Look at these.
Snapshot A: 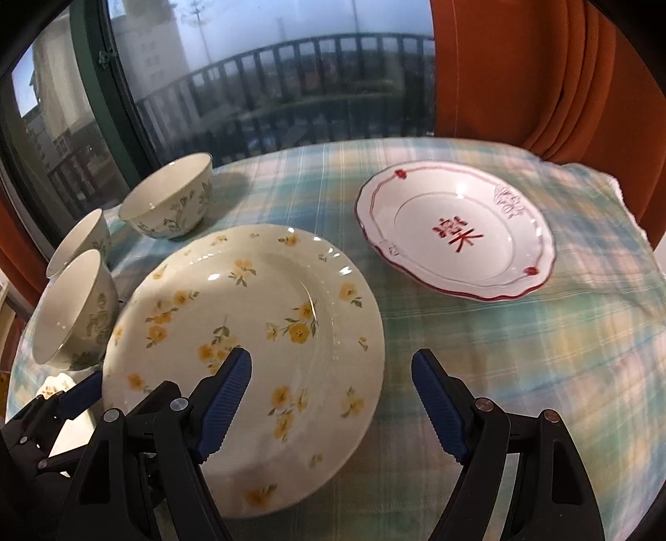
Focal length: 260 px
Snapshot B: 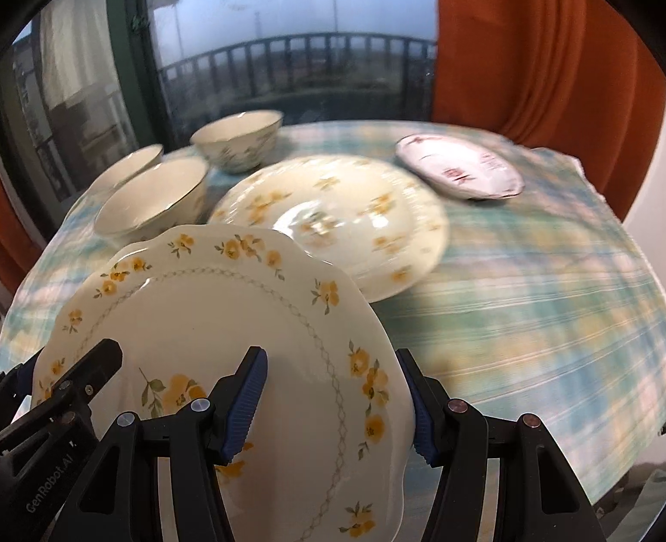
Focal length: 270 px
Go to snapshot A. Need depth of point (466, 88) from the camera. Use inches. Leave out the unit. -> 10.0
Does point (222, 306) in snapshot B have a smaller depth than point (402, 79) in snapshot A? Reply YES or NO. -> YES
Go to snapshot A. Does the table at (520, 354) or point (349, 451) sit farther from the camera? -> table at (520, 354)
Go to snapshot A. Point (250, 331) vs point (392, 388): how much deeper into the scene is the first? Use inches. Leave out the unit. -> 1.1
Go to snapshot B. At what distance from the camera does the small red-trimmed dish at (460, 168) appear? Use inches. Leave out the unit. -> 13.0
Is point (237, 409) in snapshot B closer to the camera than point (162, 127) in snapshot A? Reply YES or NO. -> YES
